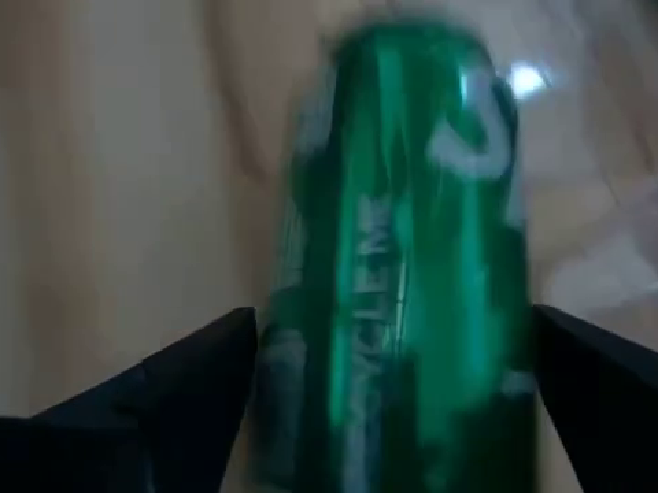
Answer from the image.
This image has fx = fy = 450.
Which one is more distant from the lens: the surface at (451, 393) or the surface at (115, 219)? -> The surface at (115, 219).
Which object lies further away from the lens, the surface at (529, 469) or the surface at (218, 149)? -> The surface at (218, 149).
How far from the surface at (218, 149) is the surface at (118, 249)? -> Around 4.4 centimeters.
